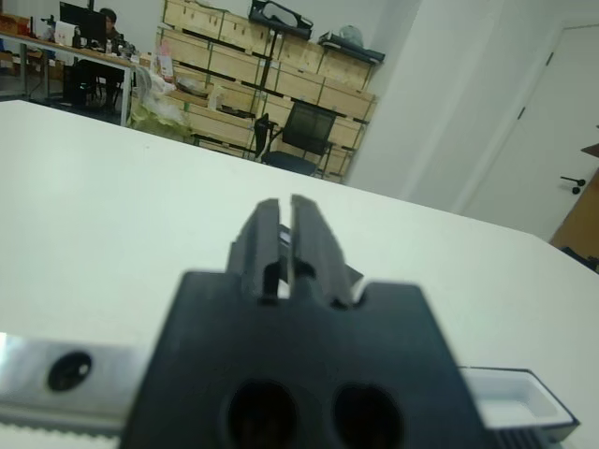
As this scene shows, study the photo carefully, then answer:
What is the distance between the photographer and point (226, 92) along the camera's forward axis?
2.821 meters

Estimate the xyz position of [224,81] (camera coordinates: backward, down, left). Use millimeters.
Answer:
(-2771, -1445, 589)

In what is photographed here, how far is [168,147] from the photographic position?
0.570 metres

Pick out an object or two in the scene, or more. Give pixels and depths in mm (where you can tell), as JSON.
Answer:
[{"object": "seated person", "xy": [110, 28]}, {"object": "box", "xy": [514, 394], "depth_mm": 206}]

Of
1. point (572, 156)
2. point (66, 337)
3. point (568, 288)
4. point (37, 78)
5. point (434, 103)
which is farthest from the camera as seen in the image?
point (37, 78)

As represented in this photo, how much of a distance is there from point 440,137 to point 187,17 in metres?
2.605

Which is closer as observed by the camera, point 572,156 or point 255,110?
point 572,156

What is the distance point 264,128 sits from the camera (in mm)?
2249

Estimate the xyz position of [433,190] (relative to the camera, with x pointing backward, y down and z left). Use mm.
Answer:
(-2886, -370, -1575)

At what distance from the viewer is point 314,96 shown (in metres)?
2.632

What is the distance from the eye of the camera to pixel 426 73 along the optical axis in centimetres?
249.5

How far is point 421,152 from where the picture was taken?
9.082ft

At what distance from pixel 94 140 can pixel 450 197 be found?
319.2 cm

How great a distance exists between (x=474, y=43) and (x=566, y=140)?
1.105m

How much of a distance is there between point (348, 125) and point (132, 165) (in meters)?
2.705

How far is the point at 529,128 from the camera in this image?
2370 millimetres

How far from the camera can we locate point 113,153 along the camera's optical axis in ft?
1.484

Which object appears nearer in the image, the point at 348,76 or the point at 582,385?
the point at 582,385
